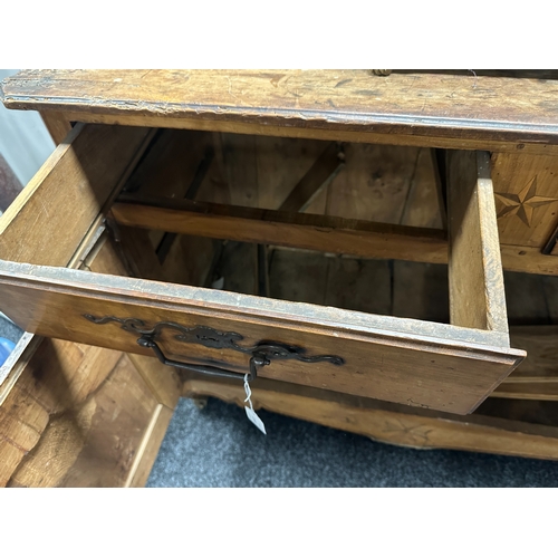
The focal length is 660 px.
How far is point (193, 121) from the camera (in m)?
0.72
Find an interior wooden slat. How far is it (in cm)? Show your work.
Pixel: (284, 228)
Endpoints: (113, 208), (444, 248)
Span in the image = √((444 - 113)² + (248 - 208)²) = 333 px
Real span ≈ 42.7 cm
Depth = focal length × real span / span in the image = 660 × 42.7 / 333 = 84.6 cm
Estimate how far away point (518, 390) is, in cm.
94.0
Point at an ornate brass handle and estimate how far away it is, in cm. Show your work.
Pixel: (213, 340)
Endpoints: (84, 316), (340, 365)
Span in the image = √((340 - 84)² + (365 - 316)²) = 261 px
Real span ≈ 25.9 cm
Depth = focal length × real span / span in the image = 660 × 25.9 / 261 = 65.5 cm
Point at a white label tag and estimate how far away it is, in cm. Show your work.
Pixel: (250, 407)
Endpoints: (244, 375), (263, 433)
Span in the image = √((263 - 244)² + (433 - 375)²) = 61 px
Real span ≈ 6.8 cm
Depth = focal length × real span / span in the image = 660 × 6.8 / 61 = 73.6 cm
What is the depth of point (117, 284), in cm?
62.3
